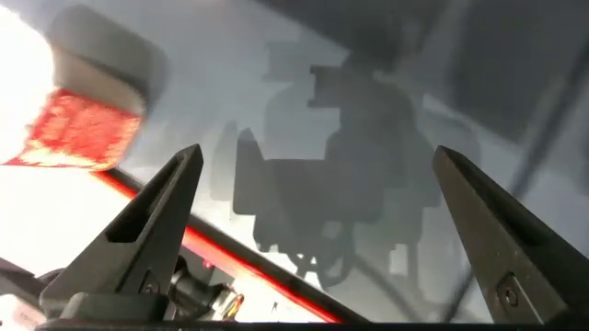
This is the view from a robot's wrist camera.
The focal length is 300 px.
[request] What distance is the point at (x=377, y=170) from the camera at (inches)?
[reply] 7.0 inches
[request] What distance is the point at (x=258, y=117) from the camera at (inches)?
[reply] 7.3 inches
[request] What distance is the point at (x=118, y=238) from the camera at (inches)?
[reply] 3.2 inches
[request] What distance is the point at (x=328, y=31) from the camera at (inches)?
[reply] 7.3 inches
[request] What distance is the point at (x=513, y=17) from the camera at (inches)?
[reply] 7.0 inches
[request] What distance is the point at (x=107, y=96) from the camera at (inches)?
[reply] 5.9 inches
